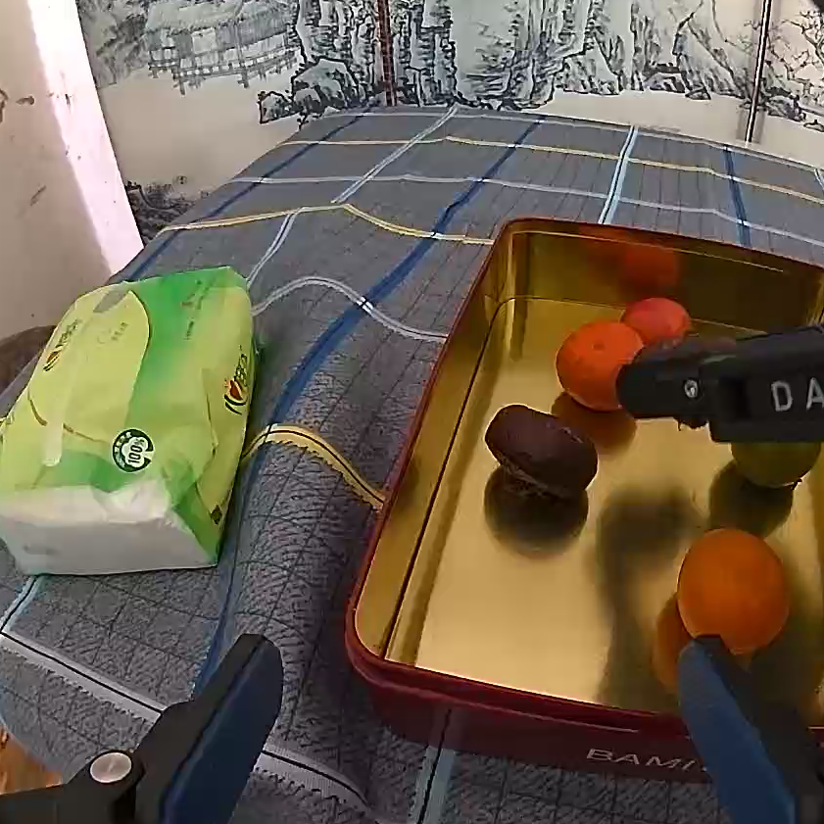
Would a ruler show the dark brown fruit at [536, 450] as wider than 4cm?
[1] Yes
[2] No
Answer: 2
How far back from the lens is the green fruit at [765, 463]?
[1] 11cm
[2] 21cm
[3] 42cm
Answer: 2
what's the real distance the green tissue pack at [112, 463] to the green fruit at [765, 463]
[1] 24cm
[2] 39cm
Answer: 1
